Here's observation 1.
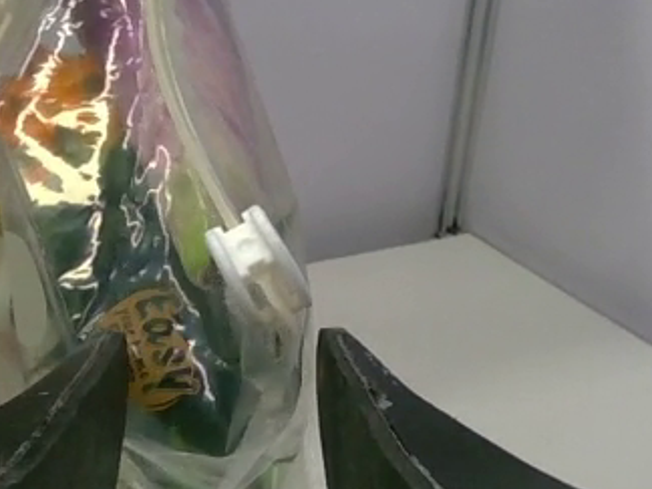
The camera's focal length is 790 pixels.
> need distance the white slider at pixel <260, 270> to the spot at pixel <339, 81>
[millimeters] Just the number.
863
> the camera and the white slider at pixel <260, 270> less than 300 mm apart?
yes
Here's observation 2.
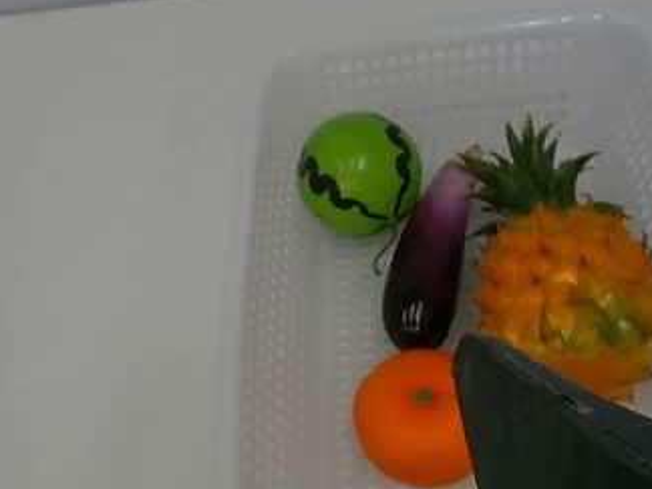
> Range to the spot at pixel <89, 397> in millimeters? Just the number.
525
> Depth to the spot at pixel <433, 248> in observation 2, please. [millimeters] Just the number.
498
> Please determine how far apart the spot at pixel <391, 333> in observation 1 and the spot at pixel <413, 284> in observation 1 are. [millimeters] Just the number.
118
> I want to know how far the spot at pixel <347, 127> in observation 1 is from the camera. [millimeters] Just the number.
1034
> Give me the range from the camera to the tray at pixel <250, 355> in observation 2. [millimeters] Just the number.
427
